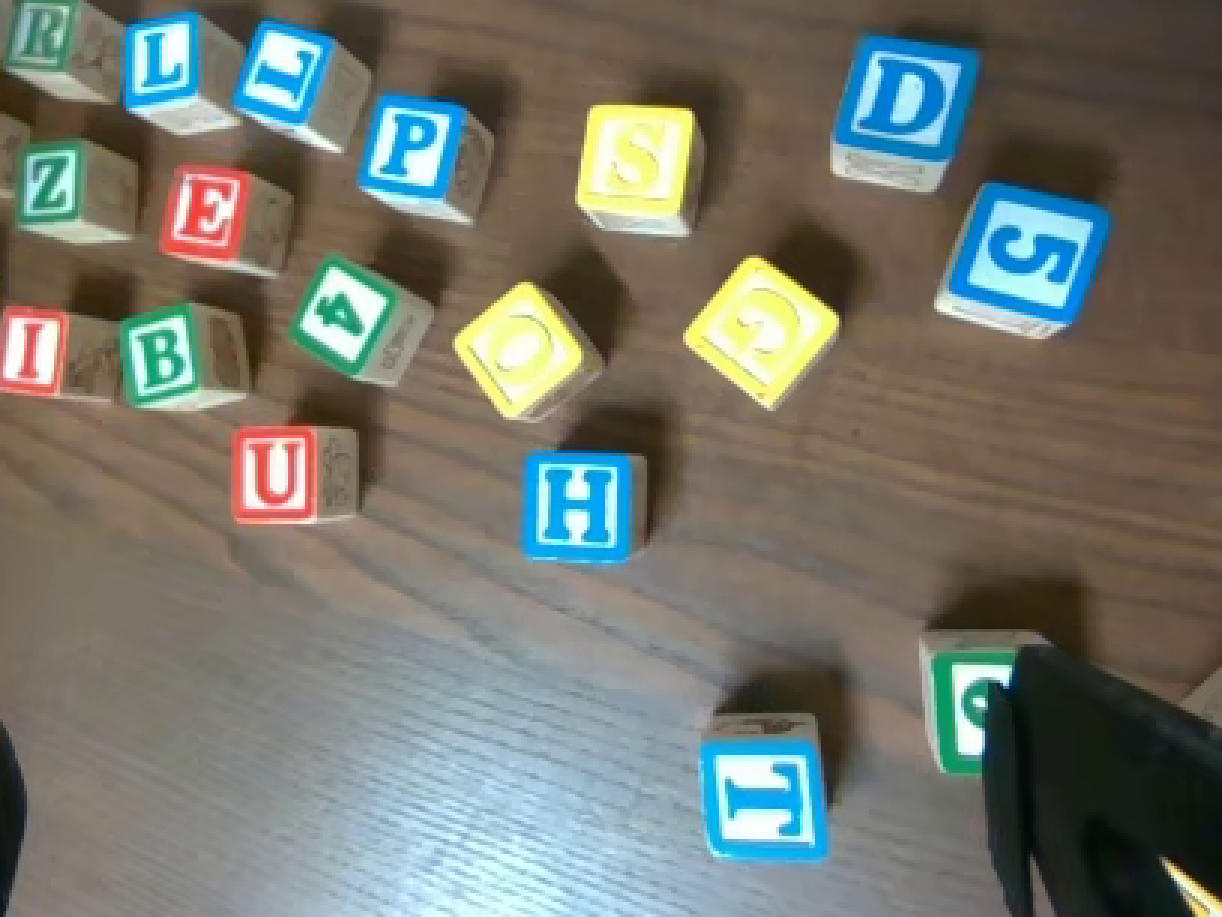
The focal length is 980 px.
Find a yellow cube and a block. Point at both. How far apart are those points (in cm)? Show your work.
Yellow cube: at (762, 331), depth: about 25.9 cm
Block: at (915, 79), depth: about 25.0 cm
Difference in the image plane: about 7.5 cm
Depth difference = 25.9 - 25.0 = 0.9 cm
Straight-line distance = sqrt(difference in the image plane^2 + depth difference^2) = sqrt(7.5^2 + 0.9^2) = 7.6 cm
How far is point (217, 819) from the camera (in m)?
0.340
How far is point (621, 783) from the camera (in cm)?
29.4
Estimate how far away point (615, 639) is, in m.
0.297
